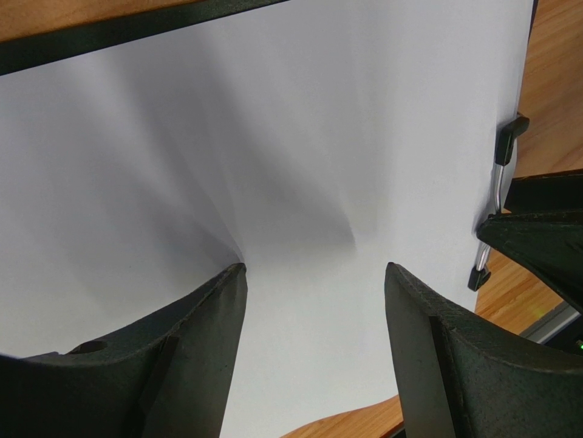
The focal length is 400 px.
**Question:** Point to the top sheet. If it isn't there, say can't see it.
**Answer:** (222, 137)

